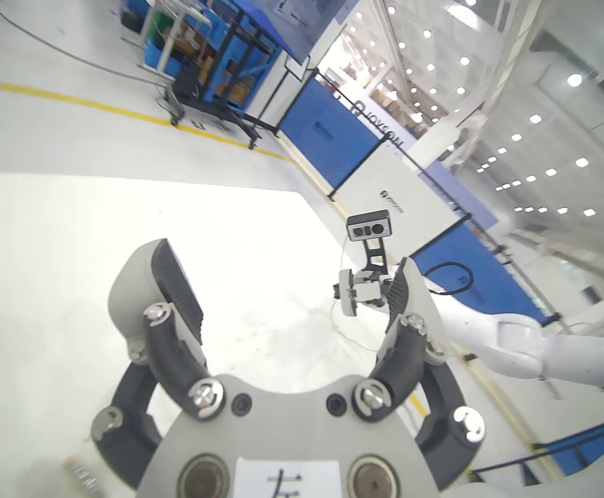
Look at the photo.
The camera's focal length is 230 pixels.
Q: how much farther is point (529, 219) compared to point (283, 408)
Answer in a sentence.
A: It's 5.54m farther away.
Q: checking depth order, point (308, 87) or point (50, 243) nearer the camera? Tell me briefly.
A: Point (50, 243), it seems.
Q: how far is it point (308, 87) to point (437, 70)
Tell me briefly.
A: Around 3.94m.
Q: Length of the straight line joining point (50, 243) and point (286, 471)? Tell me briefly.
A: Looks like 0.37m.
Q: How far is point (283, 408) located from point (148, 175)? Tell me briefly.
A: Somewhere around 1.75m.
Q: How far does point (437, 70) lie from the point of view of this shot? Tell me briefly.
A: About 4.96m.
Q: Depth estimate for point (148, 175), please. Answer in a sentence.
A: That's 1.44m.
